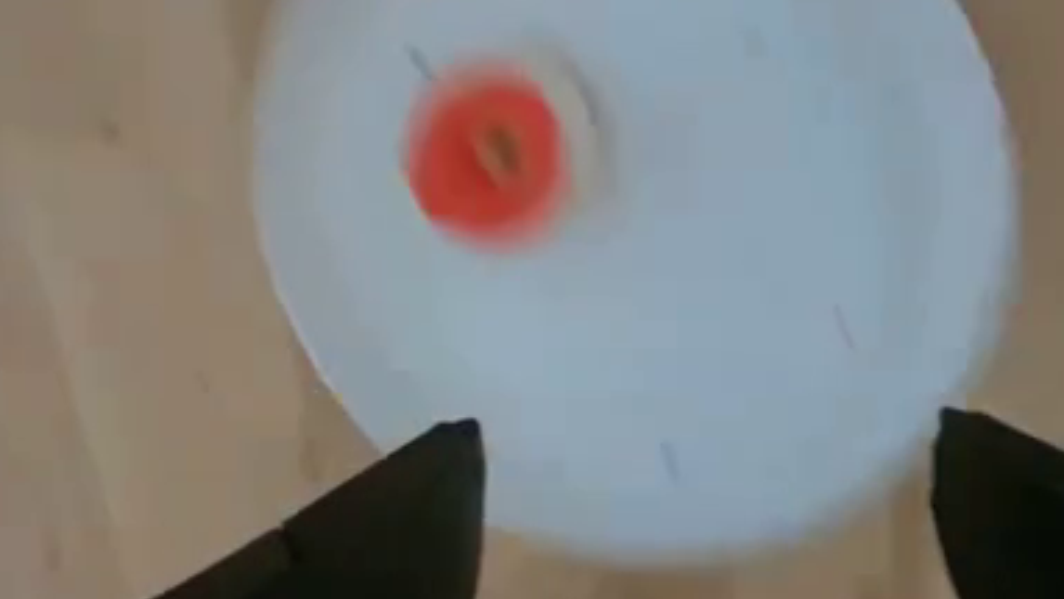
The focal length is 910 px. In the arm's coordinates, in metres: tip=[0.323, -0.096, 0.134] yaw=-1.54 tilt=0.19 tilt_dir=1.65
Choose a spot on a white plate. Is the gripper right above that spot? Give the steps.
White plate: at (778, 271)
Going straight down, the gripper lands at: (757, 179)
Error right in the picture ≈ 0.006 m
Error up in the picture ≈ -0.024 m
Picture right, in the arm's axes = (cos(yaw), sin(yaw)) = (cos(-1.54), sin(-1.54)) = (0.031, -1.000)
Picture up, in the arm's axes = (-sin(yaw), cos(yaw)) = (1.000, 0.031)
Move = error right × picture right + error up × picture up = 0.006 × (0.031, -1.000) + (-0.024) × (1.000, 0.031) = (-0.024, -0.007) m
New position = tip + move = (0.323, -0.096) + (-0.024, -0.007) = (0.299, -0.103) m
Length of the move = √((-0.024)² + (-0.007)²) = 0.025 m
Lined up (within 0.02 m)? 0.025 ≥ 0.02, so no
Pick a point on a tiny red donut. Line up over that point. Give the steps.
Tiny red donut: at (486, 154)
Going straight down, the gripper lands at: (757, 179)
Error right in the picture ≈ -0.068 m
Error up in the picture ≈ 0.006 m
Picture right, in the arm's axes = (cos(yaw), sin(yaw)) = (cos(-1.54), sin(-1.54)) = (0.031, -1.000)
Picture up, in the arm's axes = (-sin(yaw), cos(yaw)) = (1.000, 0.031)
Move = error right × picture right + error up × picture up = -0.068 × (0.031, -1.000) + 0.006 × (1.000, 0.031) = (0.004, 0.068) m
New position = tip + move = (0.323, -0.096) + (0.004, 0.068) = (0.327, -0.028) m
Length of the move = √(0.004² + 0.068²) = 0.068 m
Already lined up (within 0.02 m)? 0.068 ≥ 0.02, so no
